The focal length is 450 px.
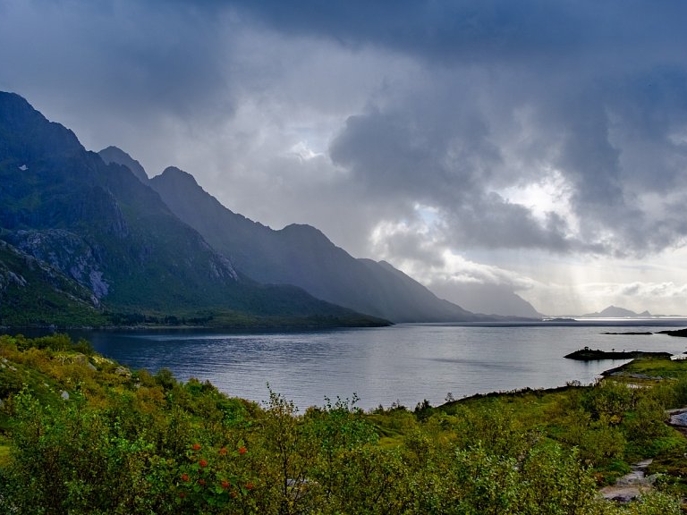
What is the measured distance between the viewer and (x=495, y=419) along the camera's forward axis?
66.1 ft

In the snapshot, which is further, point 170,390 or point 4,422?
point 170,390

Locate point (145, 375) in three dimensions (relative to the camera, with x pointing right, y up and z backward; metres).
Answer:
(-22.19, -13.25, -48.98)

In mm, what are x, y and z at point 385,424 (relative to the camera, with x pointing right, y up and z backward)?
(4513, -18200, -49074)

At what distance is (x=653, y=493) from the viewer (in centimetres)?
1154

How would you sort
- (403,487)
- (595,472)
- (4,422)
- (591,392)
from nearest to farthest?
(403,487)
(595,472)
(4,422)
(591,392)

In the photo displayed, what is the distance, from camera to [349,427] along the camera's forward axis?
15.4m

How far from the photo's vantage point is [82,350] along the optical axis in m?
58.1

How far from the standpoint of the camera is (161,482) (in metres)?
9.63

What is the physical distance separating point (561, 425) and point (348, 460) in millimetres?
32313

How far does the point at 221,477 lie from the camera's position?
10038 mm

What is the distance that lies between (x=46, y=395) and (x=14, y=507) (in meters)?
24.7

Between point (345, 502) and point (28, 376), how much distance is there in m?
32.4

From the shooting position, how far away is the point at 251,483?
1004 cm

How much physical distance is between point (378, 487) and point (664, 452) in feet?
79.9

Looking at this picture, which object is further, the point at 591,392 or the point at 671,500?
the point at 591,392

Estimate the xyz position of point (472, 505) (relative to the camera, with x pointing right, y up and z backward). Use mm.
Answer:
(2514, -4878, -8925)

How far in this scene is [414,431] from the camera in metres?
17.3

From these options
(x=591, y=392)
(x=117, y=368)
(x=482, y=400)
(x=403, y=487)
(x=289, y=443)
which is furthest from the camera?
(x=482, y=400)

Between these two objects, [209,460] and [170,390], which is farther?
[170,390]

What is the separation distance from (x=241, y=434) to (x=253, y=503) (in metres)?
3.90

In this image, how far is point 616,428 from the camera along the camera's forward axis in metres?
28.8

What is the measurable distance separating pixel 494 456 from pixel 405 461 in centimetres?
486
